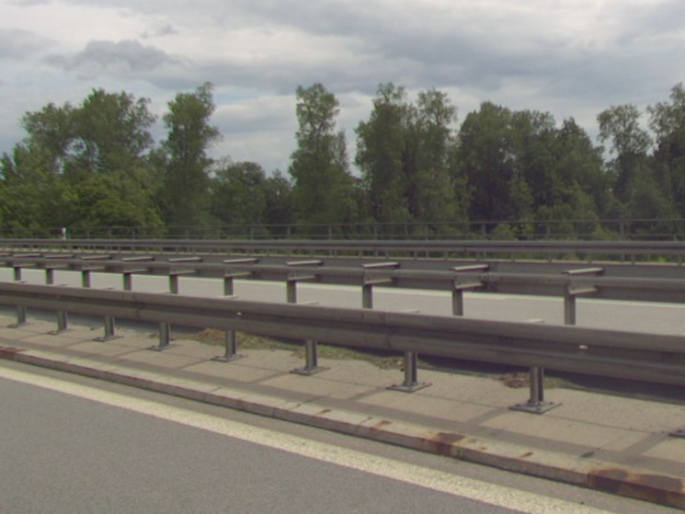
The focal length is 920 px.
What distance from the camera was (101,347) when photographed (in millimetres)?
11443

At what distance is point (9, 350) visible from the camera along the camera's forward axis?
39.8ft

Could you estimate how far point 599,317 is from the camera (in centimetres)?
1161

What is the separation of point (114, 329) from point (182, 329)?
3.51 meters

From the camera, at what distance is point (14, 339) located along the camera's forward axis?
1282 centimetres

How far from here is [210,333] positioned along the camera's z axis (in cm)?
930

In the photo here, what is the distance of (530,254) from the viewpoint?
24215mm

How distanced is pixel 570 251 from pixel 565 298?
50.9 feet

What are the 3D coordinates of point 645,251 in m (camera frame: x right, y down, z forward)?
(7.37, -0.12, 21.44)

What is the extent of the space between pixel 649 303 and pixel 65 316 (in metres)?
7.15

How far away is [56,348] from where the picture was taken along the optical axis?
11.9 m

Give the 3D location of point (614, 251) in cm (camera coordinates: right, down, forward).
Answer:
(680, -12, 2211)

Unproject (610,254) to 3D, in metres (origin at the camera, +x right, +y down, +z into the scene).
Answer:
(6.73, -0.06, 22.26)

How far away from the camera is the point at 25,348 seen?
39.8ft

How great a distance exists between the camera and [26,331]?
44.5ft
